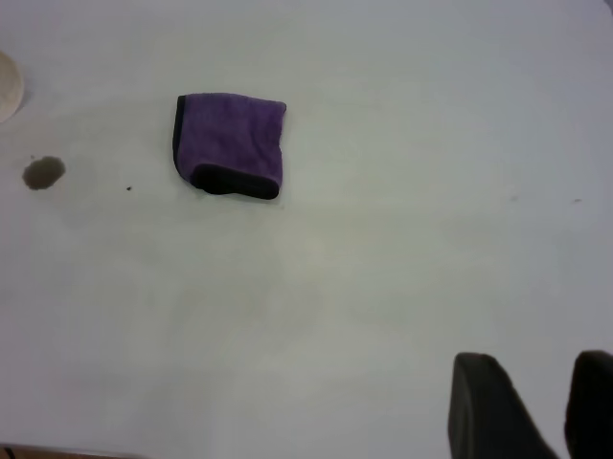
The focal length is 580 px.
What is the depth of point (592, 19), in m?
0.684
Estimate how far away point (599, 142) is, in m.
0.593
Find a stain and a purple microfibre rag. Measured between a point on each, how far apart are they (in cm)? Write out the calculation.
Stain: pixel (45, 171), depth: about 57.6 cm
Purple microfibre rag: pixel (226, 150), depth: about 58.2 cm
Offset across the image: about 17.7 cm
Depth offset = 58.2 - 57.6 = 0.6 cm
Straight-line distance = sqrt(offset across the image^2 + depth offset^2) = sqrt(17.7^2 + 0.6^2) = 17.7 cm
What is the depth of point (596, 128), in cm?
60.2
